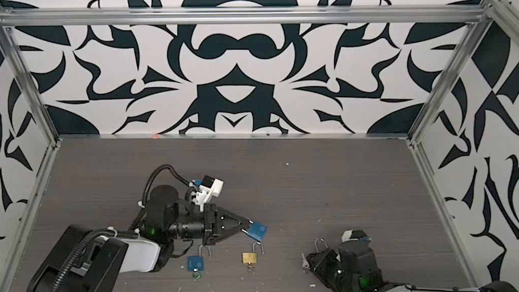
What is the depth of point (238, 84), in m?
1.151
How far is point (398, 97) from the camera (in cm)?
117.4
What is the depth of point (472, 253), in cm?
103.4
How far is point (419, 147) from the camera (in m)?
1.288
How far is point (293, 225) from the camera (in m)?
1.043
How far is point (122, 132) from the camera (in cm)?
128.1
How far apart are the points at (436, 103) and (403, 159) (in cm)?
19.2
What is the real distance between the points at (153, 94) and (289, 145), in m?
0.469
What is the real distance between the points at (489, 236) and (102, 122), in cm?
113.5
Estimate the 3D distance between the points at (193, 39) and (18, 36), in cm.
46.1
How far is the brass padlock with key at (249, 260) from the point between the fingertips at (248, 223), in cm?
16.4
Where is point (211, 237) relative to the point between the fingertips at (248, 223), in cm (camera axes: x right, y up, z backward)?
-8.1, -2.6, 2.3
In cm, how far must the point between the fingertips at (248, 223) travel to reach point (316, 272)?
18.5
